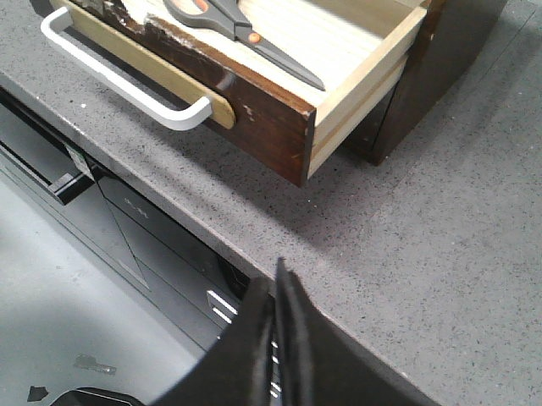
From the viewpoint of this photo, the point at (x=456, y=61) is 18 inches away.
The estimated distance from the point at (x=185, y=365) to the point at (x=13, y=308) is 21 inches.
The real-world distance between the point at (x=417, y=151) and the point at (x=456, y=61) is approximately 4 inches.
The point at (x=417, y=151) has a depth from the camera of 18 inches.
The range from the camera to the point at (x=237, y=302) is 22 inches.
